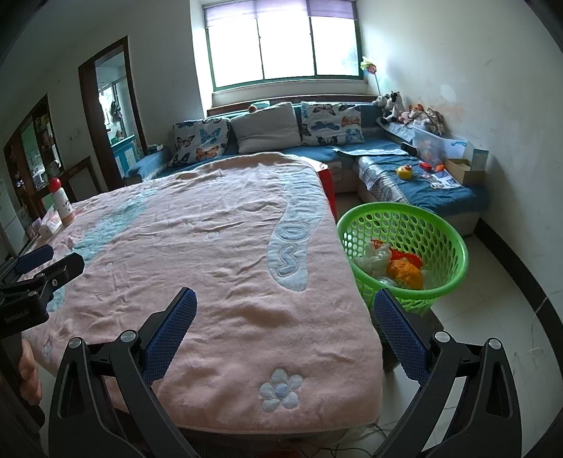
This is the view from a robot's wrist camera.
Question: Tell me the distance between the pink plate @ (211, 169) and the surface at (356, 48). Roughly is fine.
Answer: pink plate not found

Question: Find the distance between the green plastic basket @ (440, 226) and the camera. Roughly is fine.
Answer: 15 in

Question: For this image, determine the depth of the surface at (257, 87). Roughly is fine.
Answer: 92 in

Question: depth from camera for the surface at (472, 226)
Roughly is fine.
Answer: 43 in

